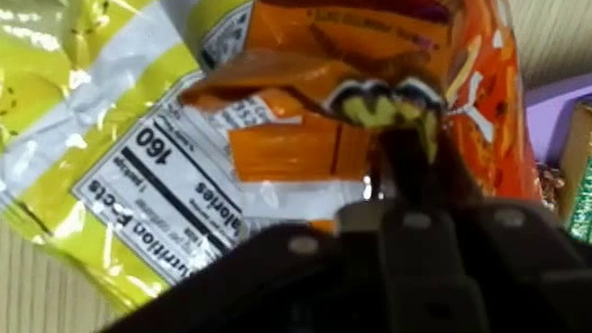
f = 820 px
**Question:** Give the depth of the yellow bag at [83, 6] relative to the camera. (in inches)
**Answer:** about 8.0 in

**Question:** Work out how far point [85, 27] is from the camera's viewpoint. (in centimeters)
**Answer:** about 20.4 cm

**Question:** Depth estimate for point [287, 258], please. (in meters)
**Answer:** about 0.119 m

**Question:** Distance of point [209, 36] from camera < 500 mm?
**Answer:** yep

